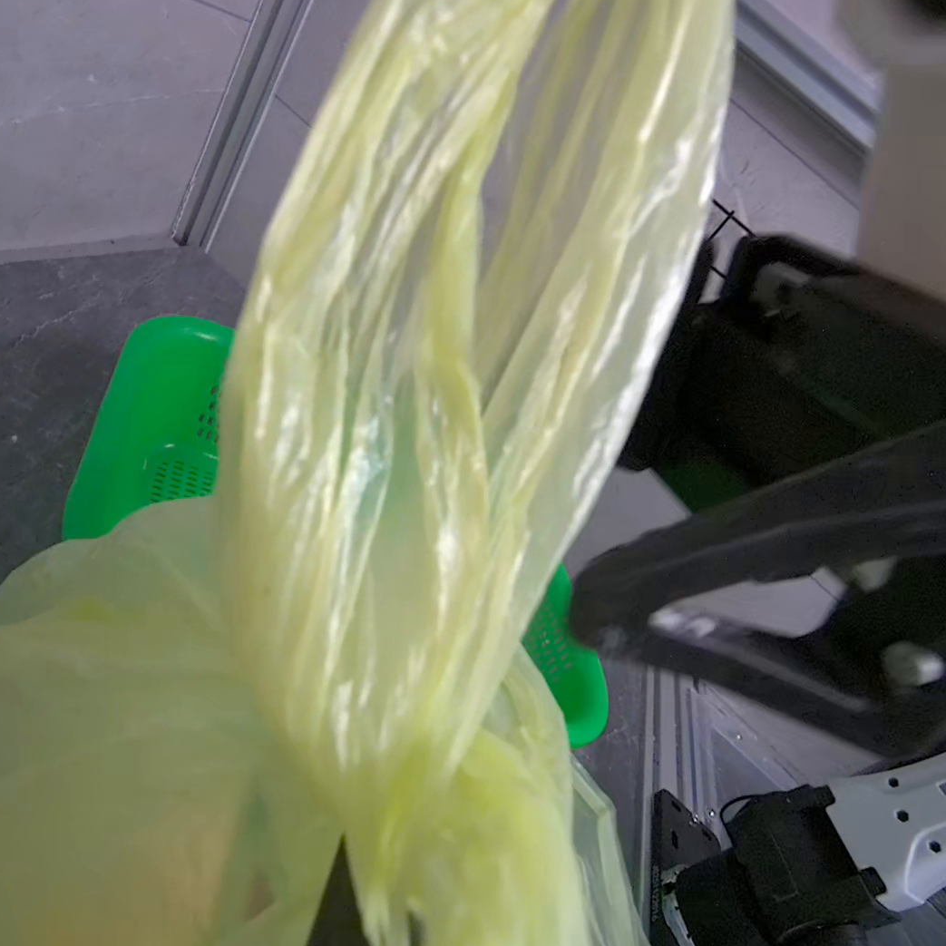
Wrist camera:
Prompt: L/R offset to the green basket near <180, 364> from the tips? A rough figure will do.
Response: 16 cm left

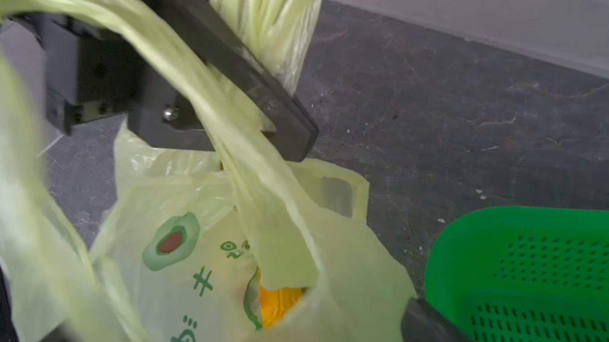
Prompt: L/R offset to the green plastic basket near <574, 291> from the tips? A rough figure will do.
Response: 26 cm right

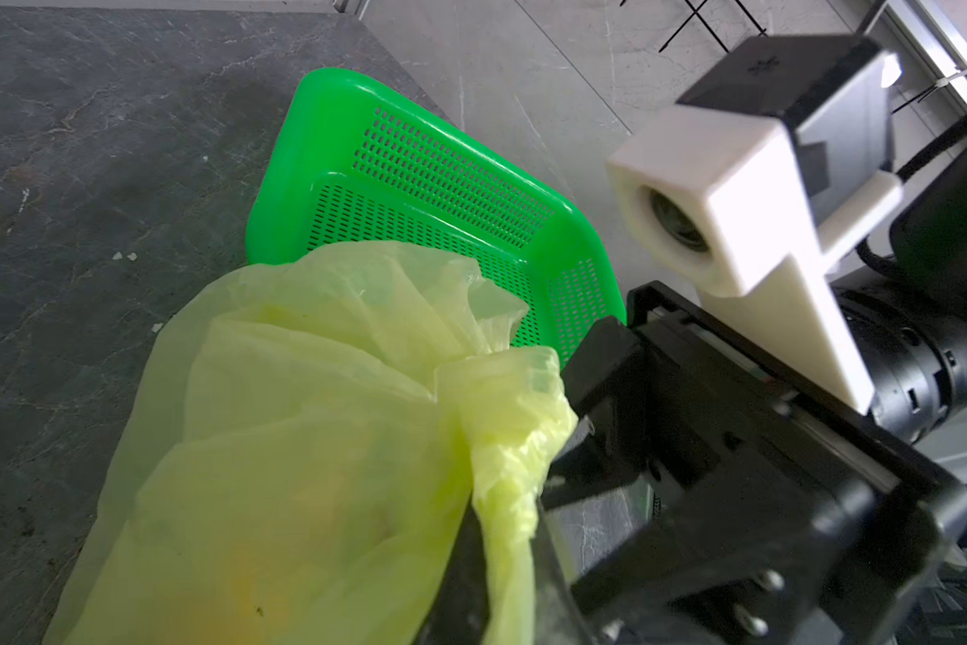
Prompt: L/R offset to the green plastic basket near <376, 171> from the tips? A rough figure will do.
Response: 13 cm left

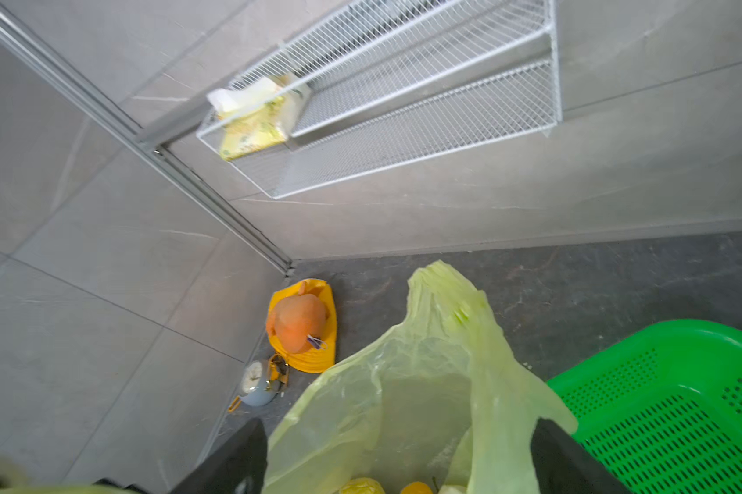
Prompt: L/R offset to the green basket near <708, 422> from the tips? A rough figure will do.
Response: 34 cm right

